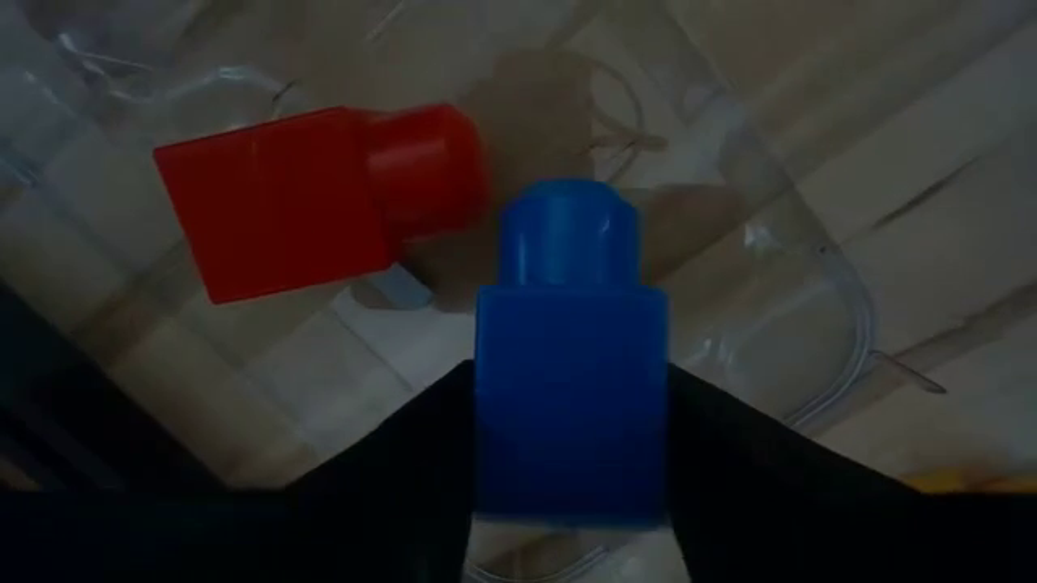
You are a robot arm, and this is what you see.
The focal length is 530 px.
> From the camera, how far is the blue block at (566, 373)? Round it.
Depth: 3 in.
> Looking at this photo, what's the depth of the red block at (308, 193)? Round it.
Maybe 4 in.
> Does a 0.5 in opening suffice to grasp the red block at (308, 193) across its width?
No.
